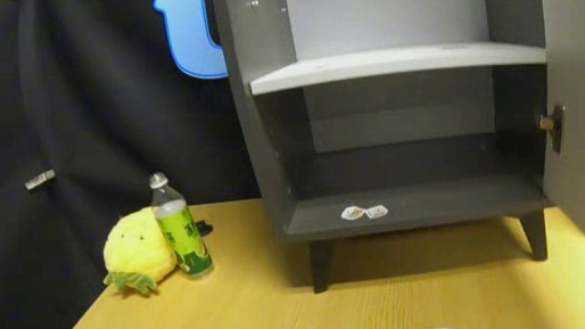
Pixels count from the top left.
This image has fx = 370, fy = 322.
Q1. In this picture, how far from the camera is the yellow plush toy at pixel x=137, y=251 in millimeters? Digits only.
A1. 562

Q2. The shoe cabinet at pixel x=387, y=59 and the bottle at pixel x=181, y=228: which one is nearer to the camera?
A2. shoe cabinet

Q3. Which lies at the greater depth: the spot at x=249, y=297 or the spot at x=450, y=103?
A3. spot at x=450, y=103

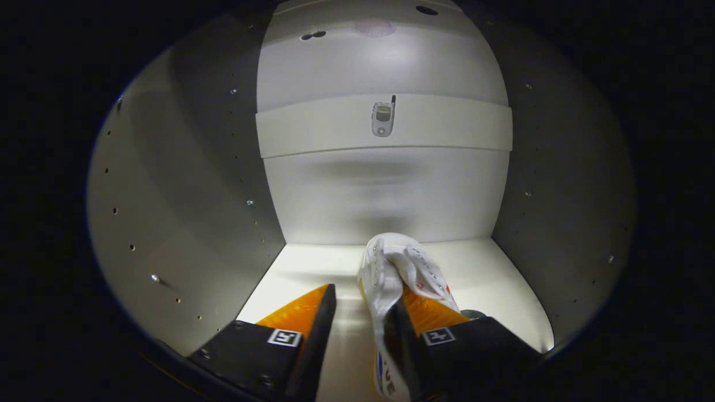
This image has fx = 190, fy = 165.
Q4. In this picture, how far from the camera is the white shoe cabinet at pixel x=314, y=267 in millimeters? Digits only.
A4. 238

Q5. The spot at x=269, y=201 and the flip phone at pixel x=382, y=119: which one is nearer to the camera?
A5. flip phone at pixel x=382, y=119

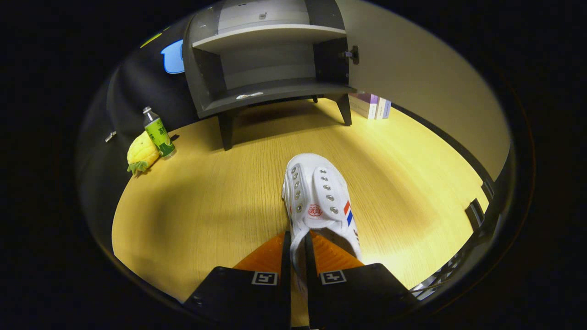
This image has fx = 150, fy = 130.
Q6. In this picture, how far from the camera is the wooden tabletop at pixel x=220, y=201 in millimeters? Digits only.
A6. 225

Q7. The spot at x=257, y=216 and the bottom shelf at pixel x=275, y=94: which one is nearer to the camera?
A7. spot at x=257, y=216

